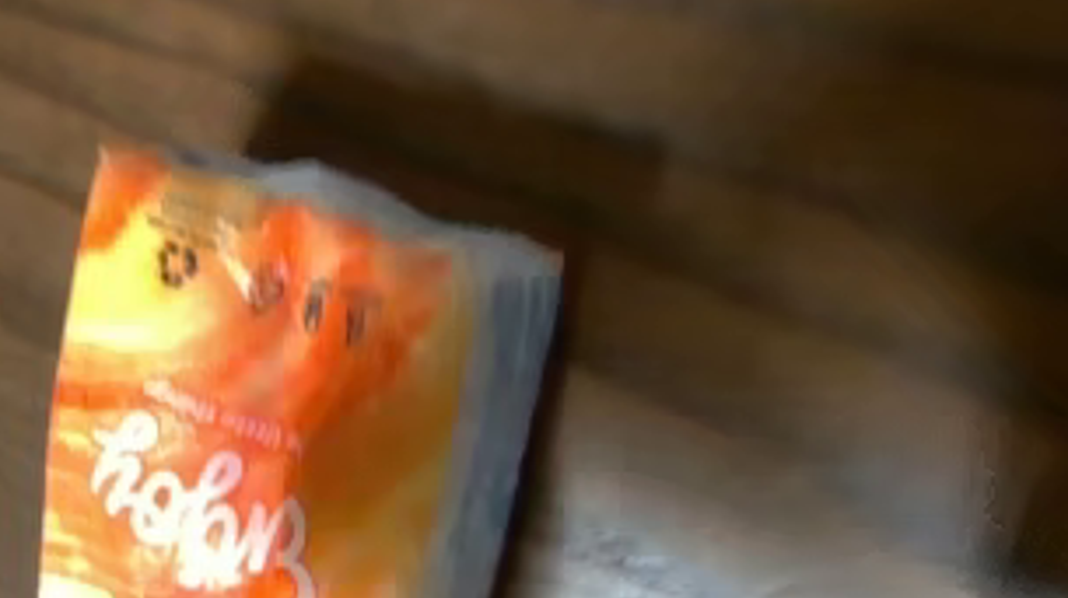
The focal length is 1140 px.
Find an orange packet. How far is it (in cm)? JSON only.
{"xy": [306, 337], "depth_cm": 11.1}
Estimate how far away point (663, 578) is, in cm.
12.8
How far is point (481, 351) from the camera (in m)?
0.114
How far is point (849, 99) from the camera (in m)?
0.112
